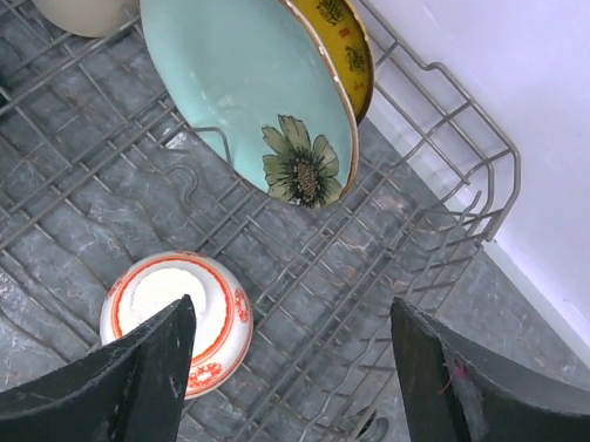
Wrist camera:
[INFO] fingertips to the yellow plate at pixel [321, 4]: 11 inches.
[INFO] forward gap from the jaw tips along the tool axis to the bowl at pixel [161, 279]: 4 inches.
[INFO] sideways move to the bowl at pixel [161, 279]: 3 inches left.
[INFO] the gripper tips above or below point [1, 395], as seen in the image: Above.
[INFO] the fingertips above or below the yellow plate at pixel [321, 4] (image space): Below.
